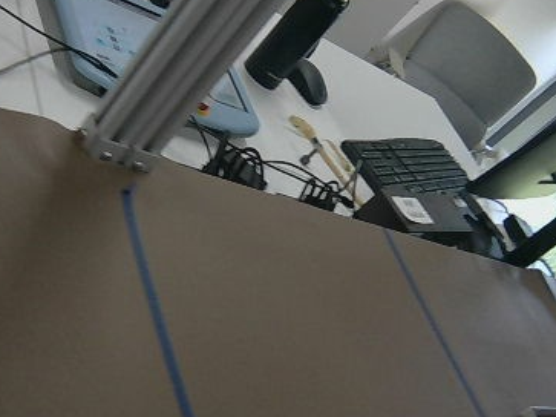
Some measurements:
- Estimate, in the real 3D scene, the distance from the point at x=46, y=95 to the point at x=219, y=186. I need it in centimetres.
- about 24 cm
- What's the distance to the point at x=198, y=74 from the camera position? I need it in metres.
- about 0.56 m
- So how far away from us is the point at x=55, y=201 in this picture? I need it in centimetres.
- about 54 cm
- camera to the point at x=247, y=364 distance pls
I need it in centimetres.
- about 57 cm
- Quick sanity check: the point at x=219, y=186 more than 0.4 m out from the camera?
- yep
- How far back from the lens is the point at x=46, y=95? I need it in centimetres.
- about 79 cm
